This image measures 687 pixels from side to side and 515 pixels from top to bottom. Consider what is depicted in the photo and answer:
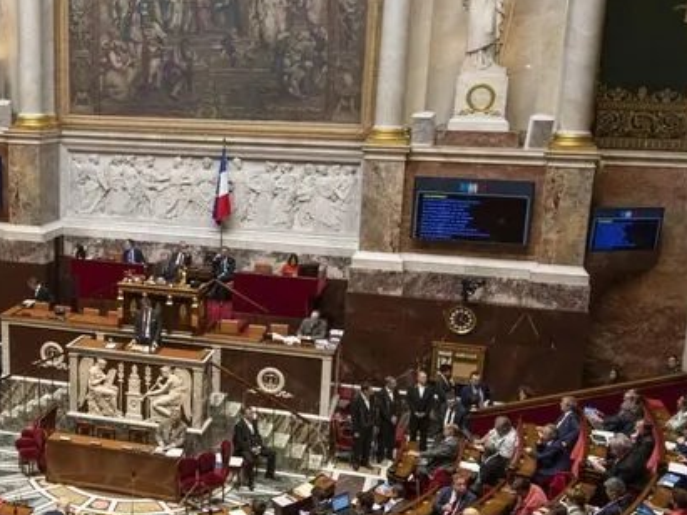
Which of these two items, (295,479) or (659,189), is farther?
(659,189)

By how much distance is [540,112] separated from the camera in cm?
1815

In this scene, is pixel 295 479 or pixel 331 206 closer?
pixel 295 479

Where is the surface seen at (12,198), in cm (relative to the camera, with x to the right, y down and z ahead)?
(-689, -125, 1835)

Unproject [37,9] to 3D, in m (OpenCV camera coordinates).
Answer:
(-6.27, -5.10, 18.23)

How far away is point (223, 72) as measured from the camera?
60.9 ft

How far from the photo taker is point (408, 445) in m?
14.9

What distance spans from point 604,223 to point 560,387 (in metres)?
3.00

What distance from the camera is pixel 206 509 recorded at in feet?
42.0

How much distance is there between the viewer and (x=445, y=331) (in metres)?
17.8

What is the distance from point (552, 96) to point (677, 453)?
27.1ft

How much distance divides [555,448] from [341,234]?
7.55 metres

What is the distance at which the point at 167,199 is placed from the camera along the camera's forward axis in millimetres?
18965

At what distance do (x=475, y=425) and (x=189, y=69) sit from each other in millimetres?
8927

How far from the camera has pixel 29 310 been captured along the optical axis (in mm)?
17004

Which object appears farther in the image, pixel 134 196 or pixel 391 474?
pixel 134 196

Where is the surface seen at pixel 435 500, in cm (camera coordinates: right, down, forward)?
(98, 281, 1100)

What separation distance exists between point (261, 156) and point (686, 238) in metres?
7.78

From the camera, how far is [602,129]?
706 inches

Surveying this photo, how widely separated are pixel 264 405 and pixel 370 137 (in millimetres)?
5409

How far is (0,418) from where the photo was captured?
51.1ft
